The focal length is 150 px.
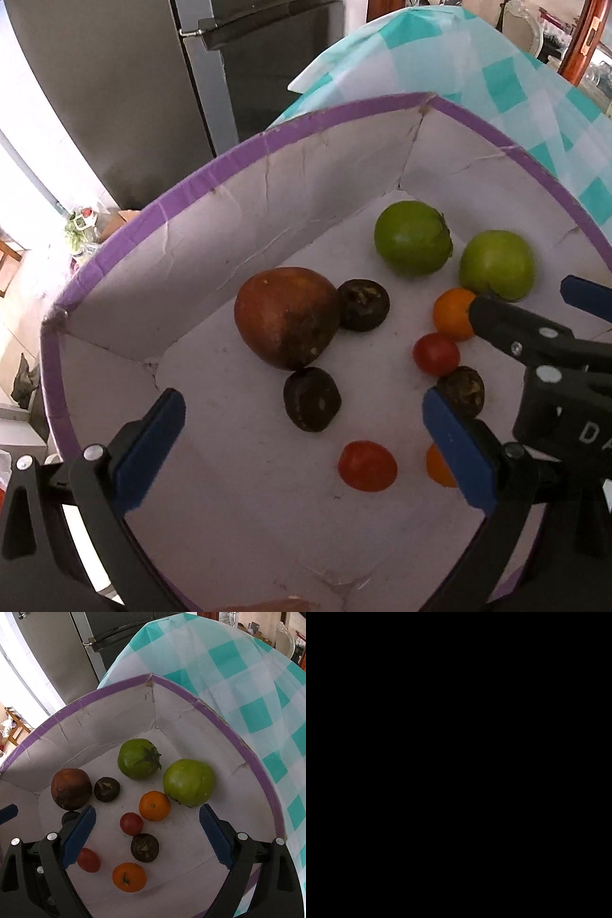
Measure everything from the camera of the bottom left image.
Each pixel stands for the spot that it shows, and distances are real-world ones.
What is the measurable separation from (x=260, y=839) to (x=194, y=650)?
25.0cm

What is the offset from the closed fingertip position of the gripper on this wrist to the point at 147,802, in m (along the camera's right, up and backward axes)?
(-0.004, -0.009, -0.053)

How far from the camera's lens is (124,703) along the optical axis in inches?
7.45

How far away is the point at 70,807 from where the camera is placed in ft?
0.585

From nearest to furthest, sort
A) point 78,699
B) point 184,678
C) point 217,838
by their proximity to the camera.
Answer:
point 217,838 → point 78,699 → point 184,678

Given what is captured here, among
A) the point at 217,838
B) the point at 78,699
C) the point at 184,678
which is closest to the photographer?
the point at 217,838

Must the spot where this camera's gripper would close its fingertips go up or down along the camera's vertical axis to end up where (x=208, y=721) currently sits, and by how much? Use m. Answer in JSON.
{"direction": "up", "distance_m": 0.085}

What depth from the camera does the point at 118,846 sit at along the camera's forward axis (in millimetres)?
184

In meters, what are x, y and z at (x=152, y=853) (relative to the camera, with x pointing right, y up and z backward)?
(0.000, -0.112, -0.159)

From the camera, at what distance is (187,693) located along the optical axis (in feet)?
0.466

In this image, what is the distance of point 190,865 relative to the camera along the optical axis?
16.3 cm

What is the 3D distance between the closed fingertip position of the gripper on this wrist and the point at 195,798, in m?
0.059

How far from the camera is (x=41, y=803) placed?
219 mm

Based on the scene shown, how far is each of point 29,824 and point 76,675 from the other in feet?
2.549

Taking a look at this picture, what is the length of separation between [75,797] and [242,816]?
0.704ft

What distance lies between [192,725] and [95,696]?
0.129m

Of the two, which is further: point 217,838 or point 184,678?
point 184,678

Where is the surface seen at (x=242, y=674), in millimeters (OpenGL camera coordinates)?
(150, 153, -173)

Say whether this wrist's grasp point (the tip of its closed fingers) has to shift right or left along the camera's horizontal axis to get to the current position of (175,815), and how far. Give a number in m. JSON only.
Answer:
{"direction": "right", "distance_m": 0.036}

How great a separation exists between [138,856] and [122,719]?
198 millimetres

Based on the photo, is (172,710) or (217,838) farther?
(172,710)

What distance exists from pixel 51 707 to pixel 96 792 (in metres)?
1.209

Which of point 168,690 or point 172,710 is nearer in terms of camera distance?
point 168,690

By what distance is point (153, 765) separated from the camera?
0.619ft

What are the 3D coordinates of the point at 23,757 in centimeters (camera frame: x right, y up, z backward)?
(-19.5, 1.4, -15.4)

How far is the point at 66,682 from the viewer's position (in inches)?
25.78

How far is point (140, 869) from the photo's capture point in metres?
0.149
